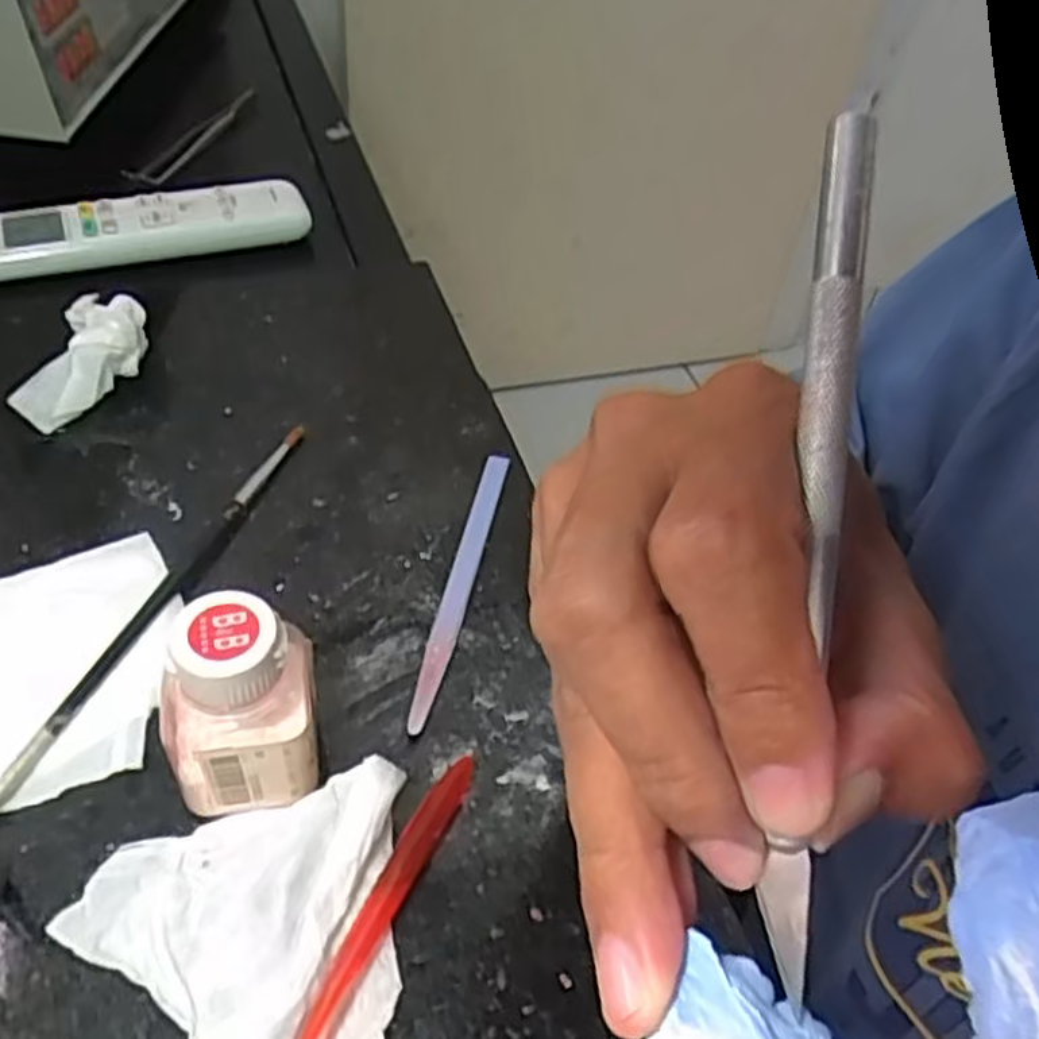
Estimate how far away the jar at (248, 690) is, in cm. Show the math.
Edges: (238, 590), (238, 813)
True size across the line of sight ≈ 6.6 cm
Apparent size = 813 − 590 = 223 px
Focal length ≈ 940 px
Depth = focal length × true size ÷ apparent size = 940 × 6.6 ÷ 223 = 27.8 cm
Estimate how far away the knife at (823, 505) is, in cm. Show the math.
Edges: (857, 108), (782, 988)
True size across the line of sight ≈ 13.8 cm
Apparent size = √((857 − 782)² + (988 − 108)²) = 883 px
Depth = focal length × true size ÷ apparent size = 940 × 13.8 ÷ 883 = 14.7 cm
